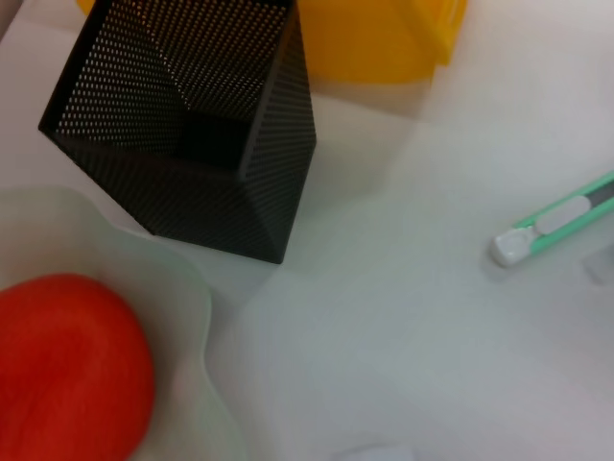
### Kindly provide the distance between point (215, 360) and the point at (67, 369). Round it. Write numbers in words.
seven centimetres

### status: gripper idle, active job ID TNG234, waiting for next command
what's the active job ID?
TNG234

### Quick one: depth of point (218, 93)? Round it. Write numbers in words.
thirty centimetres

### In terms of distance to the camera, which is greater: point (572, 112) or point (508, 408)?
point (572, 112)

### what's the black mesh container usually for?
holding pens and pencils

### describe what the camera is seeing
A white surface with a black mesh holder, a pale wavy-edged bowl with a rounded red object in it, a yellow item at the top and a green-and-white handled tool on the right.

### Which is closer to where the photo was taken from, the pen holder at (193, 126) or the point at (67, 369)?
the point at (67, 369)

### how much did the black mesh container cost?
can't tell from a photo

